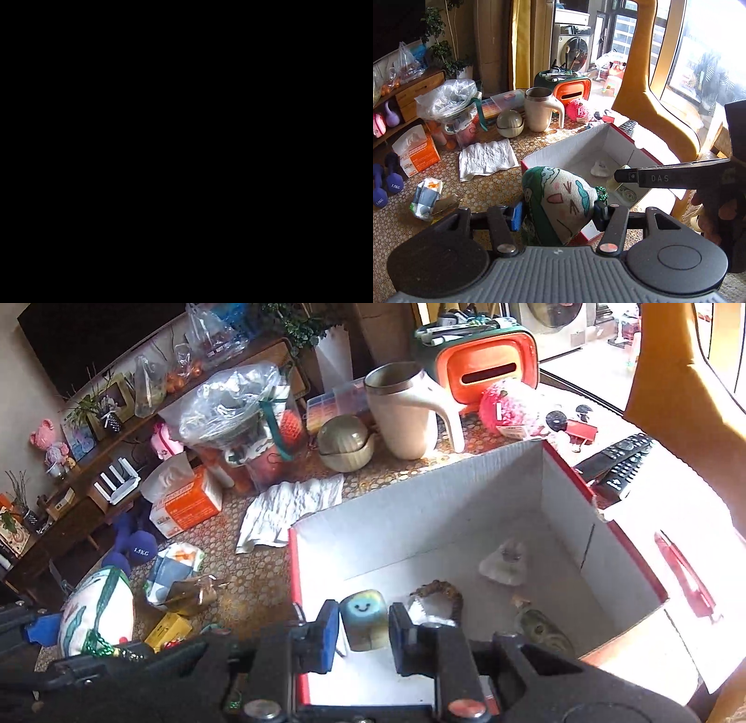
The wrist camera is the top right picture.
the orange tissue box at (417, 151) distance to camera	39.1 cm
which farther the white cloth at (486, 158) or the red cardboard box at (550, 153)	the white cloth
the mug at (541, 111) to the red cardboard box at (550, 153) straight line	18.7 cm
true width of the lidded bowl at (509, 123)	9.0 cm
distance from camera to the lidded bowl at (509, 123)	50.9 cm
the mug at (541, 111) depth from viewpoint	53.0 cm
